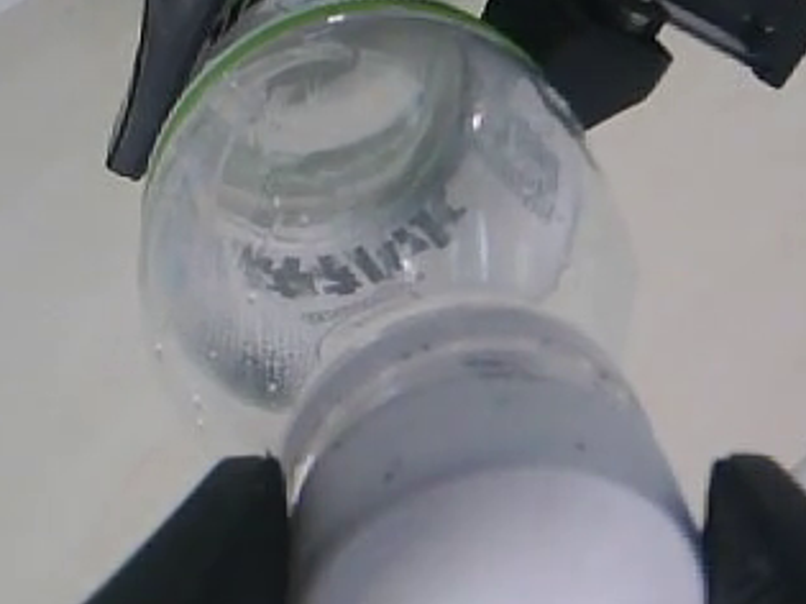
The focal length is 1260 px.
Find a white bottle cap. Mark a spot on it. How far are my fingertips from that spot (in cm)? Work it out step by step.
Where the fingertips would meet: pixel (501, 554), depth: about 12.0 cm
White bottle cap: pixel (456, 479), depth: about 10.0 cm
Forward = object depth - fingertip depth = 10.0 - 12.0 = -2.0 cm
Right of the fingertips: about -0.4 cm
Down from the fingertips: about -1.2 cm
Total distance = sqrt(forward^2 + right^2 + down^2) = sqrt((-2.0)^2 + (-0.4)^2 + (-1.2)^2) = 2.4 cm
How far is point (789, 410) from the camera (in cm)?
49.4
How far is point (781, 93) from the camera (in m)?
0.423
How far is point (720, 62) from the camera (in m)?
0.406
